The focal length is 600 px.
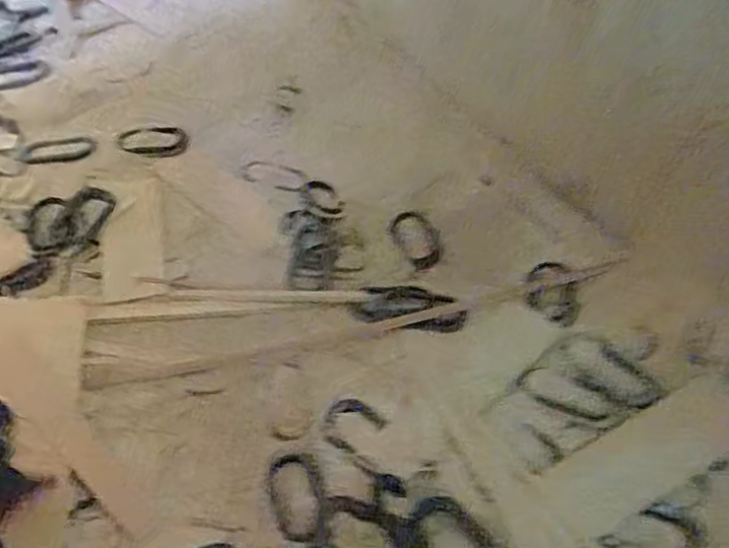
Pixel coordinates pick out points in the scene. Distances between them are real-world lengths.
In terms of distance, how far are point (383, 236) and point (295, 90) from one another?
0.311m

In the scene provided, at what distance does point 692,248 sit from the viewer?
68.8cm

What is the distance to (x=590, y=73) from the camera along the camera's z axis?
2.593 feet

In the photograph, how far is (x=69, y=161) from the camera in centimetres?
83.8

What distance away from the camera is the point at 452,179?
2.854 feet

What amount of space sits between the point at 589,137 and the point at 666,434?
1.338 feet

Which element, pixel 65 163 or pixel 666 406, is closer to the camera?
pixel 666 406

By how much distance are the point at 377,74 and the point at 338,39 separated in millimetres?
85

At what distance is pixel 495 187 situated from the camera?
0.855 m

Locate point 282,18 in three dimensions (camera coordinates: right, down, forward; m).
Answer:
(-0.135, -0.418, 0.988)

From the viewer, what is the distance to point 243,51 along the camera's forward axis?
978mm

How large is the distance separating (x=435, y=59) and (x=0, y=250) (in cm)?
66.3

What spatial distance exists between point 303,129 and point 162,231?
0.909 feet

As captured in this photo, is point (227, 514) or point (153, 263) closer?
point (227, 514)

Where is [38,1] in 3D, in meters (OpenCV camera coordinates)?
(-0.591, -0.495, 1.097)

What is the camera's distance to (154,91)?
3.086 feet

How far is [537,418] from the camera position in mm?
591

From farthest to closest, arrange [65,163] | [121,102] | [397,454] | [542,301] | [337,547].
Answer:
[121,102] > [65,163] > [542,301] > [397,454] > [337,547]

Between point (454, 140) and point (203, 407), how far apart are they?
0.531 meters

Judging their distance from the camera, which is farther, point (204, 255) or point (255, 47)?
point (255, 47)

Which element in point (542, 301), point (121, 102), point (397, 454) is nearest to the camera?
point (397, 454)

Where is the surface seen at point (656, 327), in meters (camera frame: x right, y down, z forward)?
(0.313, 0.057, 0.647)

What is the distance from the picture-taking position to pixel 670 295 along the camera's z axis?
666mm
